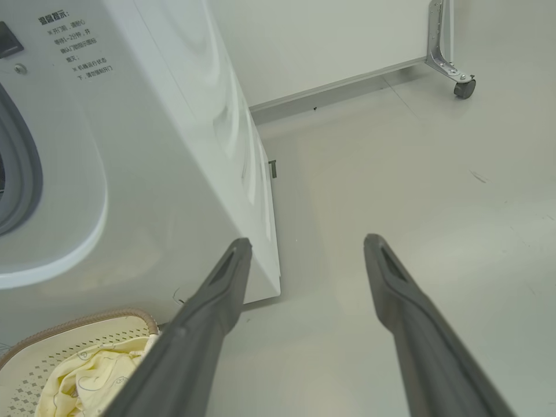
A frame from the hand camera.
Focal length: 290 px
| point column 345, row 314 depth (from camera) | 18 in |
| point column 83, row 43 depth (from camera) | 8 in |
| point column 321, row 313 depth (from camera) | 19 in |
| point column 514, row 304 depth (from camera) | 15 in |
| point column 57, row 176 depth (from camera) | 12 in |
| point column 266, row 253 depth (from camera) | 17 in |
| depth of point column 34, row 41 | 8 in |
